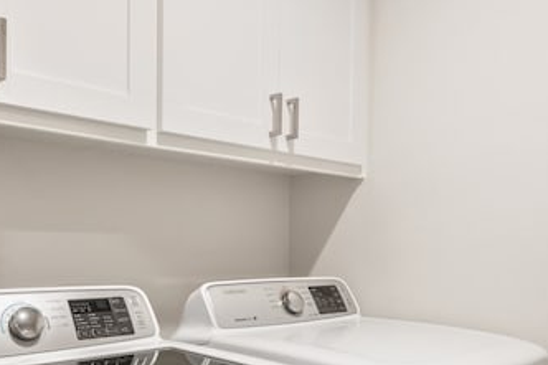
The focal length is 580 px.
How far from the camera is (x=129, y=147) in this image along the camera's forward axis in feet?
4.37

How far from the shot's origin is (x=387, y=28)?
1885 millimetres

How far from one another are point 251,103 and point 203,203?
1.43 feet

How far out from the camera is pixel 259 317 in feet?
4.90

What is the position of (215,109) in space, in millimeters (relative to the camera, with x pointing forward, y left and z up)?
(1395, 143, 170)

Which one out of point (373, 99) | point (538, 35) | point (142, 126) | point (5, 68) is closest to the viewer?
point (5, 68)

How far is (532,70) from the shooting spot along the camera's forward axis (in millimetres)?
1589

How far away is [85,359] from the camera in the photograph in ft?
3.51

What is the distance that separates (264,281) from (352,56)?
73 cm

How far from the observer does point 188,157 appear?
157 centimetres

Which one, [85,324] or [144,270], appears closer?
[85,324]

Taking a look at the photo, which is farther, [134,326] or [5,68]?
[134,326]

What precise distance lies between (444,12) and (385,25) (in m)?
0.19

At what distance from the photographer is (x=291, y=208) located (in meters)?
2.10

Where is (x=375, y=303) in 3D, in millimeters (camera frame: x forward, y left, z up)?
(1830, -316, -383)

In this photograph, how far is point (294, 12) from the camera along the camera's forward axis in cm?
162

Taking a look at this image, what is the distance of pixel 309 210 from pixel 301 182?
0.11 meters

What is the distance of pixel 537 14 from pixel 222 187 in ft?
3.19

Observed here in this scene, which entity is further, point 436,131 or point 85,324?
point 436,131

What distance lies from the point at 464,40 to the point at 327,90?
39 cm

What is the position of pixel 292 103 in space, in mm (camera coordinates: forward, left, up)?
(1576, -46, 206)

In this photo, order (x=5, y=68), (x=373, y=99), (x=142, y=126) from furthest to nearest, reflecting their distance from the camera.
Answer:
1. (x=373, y=99)
2. (x=142, y=126)
3. (x=5, y=68)

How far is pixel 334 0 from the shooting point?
1.76 metres
